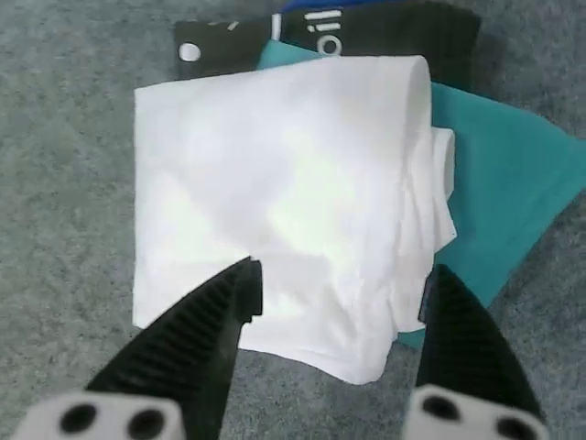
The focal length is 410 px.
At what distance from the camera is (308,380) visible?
0.281 meters

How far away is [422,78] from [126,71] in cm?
18.7

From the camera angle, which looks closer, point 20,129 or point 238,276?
point 238,276

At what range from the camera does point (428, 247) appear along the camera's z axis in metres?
0.191

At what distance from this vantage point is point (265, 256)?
0.203 metres

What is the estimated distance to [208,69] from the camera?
0.232 m

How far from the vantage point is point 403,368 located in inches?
10.88

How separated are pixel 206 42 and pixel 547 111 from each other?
0.679 ft

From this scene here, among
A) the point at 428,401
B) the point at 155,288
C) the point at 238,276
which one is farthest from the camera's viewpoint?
the point at 155,288

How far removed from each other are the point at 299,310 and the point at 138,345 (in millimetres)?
115

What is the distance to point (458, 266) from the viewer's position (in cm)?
21.4

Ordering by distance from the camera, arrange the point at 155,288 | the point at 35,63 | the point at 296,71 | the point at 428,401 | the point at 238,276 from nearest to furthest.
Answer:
the point at 428,401 → the point at 238,276 → the point at 296,71 → the point at 155,288 → the point at 35,63

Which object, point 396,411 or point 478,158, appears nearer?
point 478,158

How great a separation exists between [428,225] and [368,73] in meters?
0.072

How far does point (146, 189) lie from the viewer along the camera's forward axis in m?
0.226

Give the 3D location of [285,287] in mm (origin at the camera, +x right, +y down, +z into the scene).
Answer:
(-1, 35, 201)

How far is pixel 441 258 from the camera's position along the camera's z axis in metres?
0.213

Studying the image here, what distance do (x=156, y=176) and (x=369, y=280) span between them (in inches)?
4.81

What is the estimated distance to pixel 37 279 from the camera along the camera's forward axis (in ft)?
0.933

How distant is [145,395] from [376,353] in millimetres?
137

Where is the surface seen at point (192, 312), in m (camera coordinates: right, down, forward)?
(-0.024, 0.025, 0.105)

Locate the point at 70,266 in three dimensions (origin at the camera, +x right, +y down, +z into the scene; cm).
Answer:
(-14.6, 3.5, 28.2)

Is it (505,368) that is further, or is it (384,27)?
(384,27)
